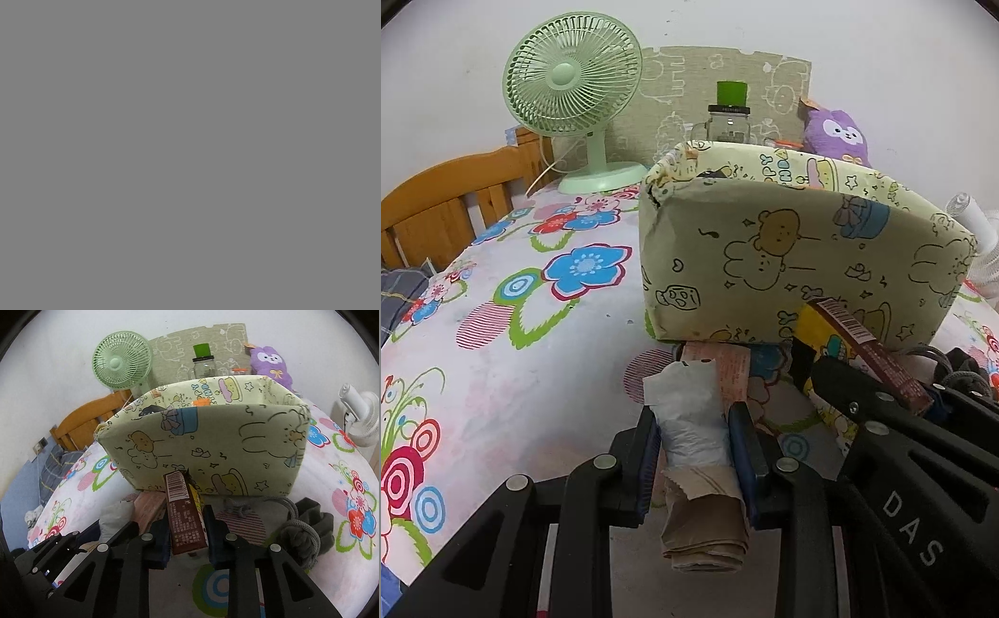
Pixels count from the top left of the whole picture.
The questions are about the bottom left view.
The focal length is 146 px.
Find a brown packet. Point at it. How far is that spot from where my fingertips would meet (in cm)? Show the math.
Where the fingertips would meet: pixel (189, 512), depth ≈ 12.9 cm
Brown packet: pixel (183, 518), depth ≈ 8.8 cm
Forward = object depth - fingertip depth = 8.8 - 12.9 = -4.1 cm
Right of the fingertips ≈ -0.4 cm
Down from the fingertips ≈ -0.8 cm
Total distance = √(forward² + right² + down²) = √((-4.1)² + (-0.4)² + (-0.8)²) = 4.2 cm
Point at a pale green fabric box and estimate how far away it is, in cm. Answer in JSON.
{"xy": [213, 447], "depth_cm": 10.7}
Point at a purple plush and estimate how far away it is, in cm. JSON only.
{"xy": [271, 364], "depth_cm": 31.8}
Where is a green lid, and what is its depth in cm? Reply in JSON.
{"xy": [202, 350], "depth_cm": 33.2}
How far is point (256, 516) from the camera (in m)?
0.126
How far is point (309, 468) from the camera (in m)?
0.144
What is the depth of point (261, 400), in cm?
18.7
